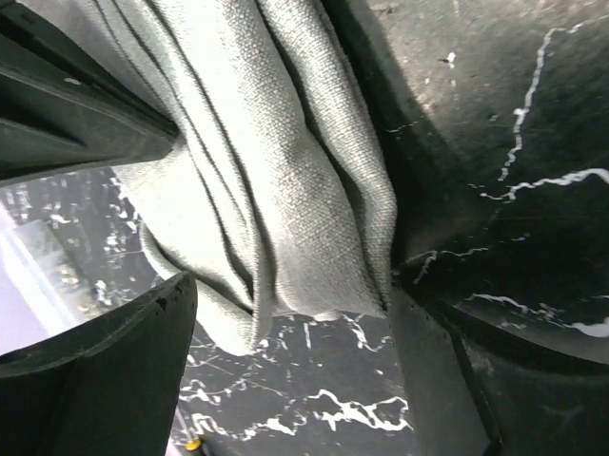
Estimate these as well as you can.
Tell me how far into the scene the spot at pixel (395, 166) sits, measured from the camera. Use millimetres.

128

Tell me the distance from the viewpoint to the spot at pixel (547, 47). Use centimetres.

8.9

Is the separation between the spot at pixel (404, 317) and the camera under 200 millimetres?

yes

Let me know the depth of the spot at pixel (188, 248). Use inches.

7.9

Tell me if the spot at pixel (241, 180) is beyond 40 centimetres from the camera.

no

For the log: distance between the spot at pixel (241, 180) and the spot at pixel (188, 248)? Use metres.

0.058

